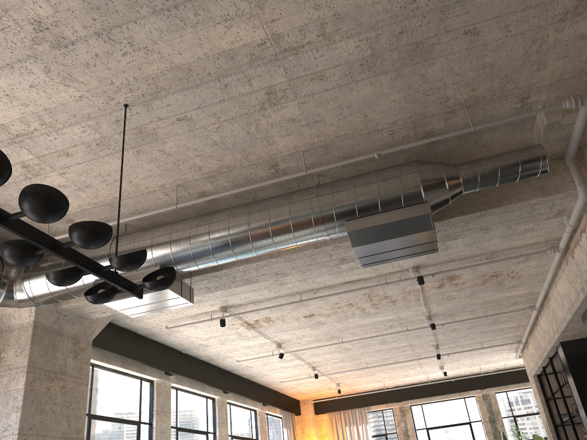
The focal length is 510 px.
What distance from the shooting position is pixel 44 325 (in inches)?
204

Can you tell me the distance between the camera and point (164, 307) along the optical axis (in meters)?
4.82

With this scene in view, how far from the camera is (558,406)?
34.3 ft

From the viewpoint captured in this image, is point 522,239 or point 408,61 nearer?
point 408,61

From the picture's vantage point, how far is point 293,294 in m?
6.61

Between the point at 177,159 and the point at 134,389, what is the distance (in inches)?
188

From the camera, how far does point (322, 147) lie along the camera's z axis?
4097mm

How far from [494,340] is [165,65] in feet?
30.5

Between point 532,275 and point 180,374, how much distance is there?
559cm

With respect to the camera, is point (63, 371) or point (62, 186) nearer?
point (62, 186)

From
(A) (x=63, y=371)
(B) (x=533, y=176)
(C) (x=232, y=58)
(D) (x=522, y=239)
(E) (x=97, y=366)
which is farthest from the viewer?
(E) (x=97, y=366)

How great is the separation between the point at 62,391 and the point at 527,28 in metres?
5.25

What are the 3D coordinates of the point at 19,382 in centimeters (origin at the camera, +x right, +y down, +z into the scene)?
(-259, 154, 479)

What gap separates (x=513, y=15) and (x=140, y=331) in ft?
20.5

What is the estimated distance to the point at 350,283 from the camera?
258 inches

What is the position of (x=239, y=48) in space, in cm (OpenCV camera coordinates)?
(-33, -105, 311)

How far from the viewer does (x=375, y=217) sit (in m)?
3.96

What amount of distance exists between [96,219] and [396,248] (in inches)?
108

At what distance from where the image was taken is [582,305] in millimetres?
6222

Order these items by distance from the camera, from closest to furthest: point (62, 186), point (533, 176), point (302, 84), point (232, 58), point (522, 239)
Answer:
1. point (232, 58)
2. point (302, 84)
3. point (533, 176)
4. point (62, 186)
5. point (522, 239)

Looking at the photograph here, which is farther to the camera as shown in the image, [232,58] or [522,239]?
[522,239]

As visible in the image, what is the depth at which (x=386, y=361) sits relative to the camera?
36.1ft

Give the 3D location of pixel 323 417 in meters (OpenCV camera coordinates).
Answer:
(0.84, 5.63, 14.49)
